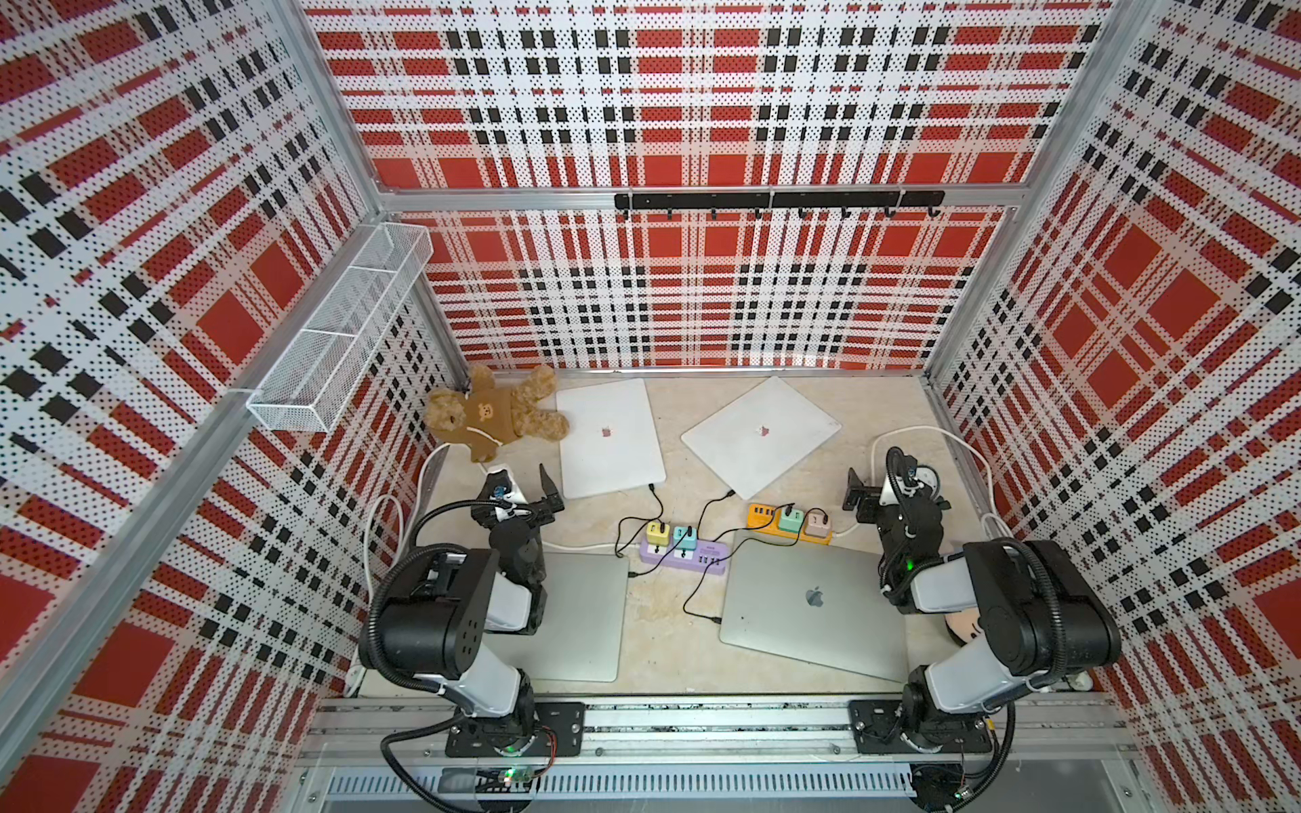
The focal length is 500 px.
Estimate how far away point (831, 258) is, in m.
1.046
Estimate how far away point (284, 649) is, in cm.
71.2
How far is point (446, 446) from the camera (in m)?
1.093
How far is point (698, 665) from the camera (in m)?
0.817
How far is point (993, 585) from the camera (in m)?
0.496
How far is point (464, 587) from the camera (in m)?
0.496
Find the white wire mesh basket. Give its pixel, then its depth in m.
(308, 387), 0.695 m
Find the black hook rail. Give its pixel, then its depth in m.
(714, 202), 0.897 m
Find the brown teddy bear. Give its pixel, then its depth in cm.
(484, 415), 104.7 cm
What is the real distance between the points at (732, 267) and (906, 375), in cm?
55.2
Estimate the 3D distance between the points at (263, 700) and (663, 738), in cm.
55.5
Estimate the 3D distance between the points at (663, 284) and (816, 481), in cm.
53.7
